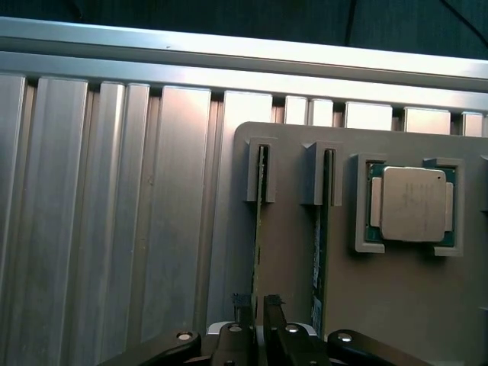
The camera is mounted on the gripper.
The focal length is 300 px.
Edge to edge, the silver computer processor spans 0.04 m.
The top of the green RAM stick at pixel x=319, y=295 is 0.03 m above the table.
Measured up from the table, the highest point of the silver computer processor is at 0.02 m.
